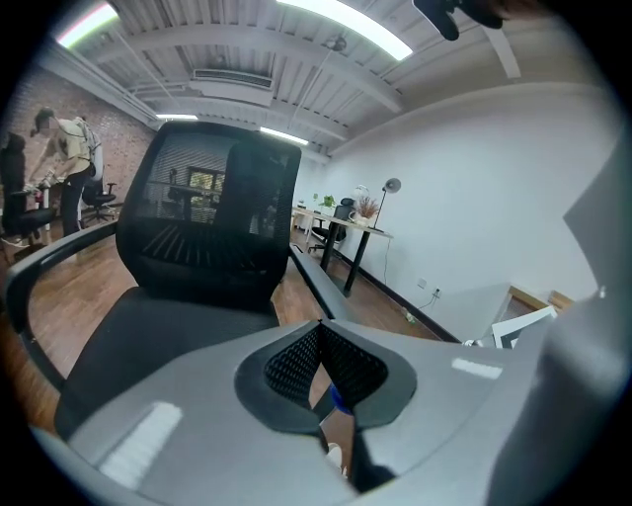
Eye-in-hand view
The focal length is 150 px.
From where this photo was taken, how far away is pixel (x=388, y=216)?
1.980 m
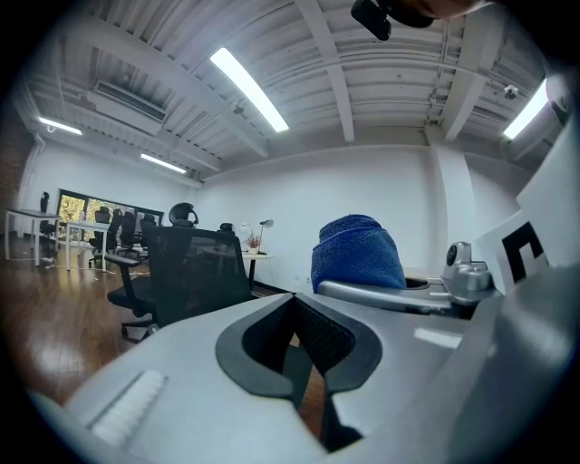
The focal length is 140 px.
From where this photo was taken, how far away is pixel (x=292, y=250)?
2.355 m
